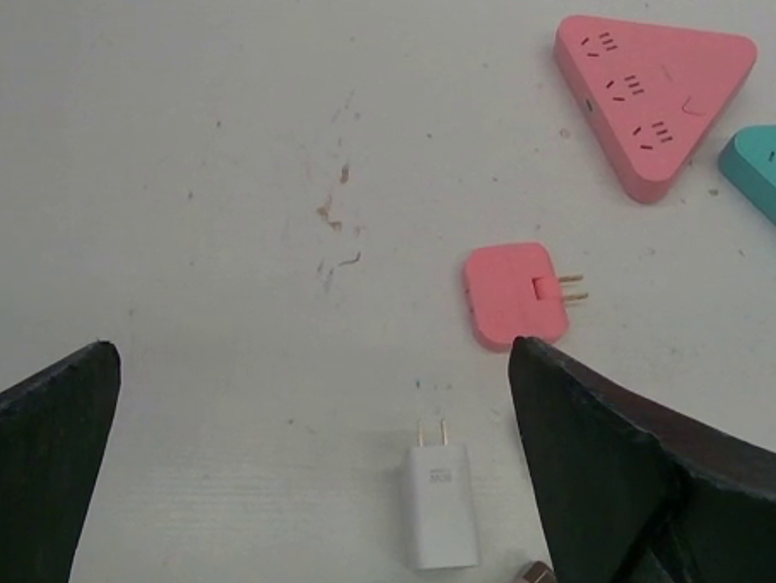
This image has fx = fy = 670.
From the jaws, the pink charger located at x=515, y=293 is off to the right as seen in the photo.
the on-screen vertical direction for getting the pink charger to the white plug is down
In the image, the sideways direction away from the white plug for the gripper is left.
